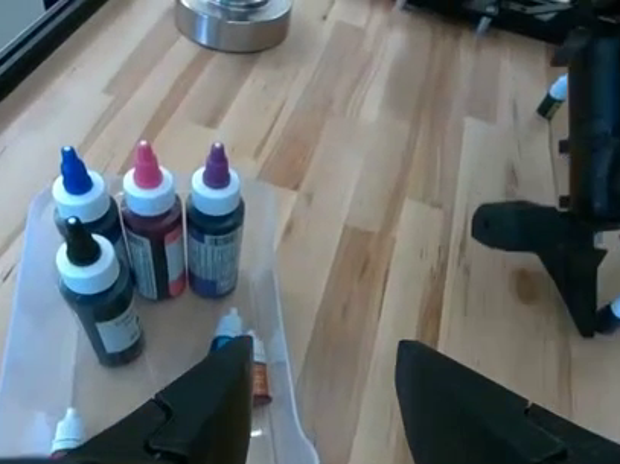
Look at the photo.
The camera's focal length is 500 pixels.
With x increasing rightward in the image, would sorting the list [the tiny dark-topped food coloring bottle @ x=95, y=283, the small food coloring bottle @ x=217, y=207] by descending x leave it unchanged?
No
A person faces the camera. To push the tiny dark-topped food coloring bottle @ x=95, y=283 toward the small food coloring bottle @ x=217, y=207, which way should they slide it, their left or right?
Left
